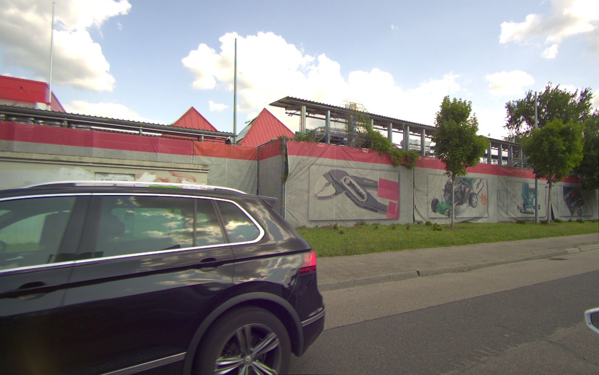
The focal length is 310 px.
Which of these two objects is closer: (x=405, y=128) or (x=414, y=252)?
(x=414, y=252)

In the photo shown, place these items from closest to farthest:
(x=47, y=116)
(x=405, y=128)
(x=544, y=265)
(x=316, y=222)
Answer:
(x=316, y=222), (x=544, y=265), (x=47, y=116), (x=405, y=128)

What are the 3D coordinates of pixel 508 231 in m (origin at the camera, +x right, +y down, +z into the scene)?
(10.02, 1.92, 14.88)

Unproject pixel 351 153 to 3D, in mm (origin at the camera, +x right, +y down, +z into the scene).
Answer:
(2588, -1814, 15965)

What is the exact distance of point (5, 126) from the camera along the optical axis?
464 inches

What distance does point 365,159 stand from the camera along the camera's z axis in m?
16.5

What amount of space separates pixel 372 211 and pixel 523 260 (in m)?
7.87

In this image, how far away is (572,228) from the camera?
17436mm

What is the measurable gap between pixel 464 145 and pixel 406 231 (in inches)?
223

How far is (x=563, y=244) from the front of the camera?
39.7 ft

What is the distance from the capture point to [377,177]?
16849 mm

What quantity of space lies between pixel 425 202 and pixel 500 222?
4.52 meters

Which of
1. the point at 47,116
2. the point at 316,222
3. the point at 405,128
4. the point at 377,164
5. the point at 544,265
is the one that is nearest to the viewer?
the point at 316,222

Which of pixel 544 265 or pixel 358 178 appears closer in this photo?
pixel 544 265

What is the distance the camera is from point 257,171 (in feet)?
54.3

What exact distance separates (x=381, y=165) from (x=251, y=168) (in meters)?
7.13

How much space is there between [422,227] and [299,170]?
21.8 feet

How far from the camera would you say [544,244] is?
473 inches

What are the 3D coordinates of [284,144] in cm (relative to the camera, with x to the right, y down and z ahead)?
(-77, -198, 1407)

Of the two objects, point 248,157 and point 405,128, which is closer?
point 248,157

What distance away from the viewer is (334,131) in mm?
15654

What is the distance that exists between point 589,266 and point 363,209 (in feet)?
30.8

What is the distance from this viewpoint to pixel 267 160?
50.8ft
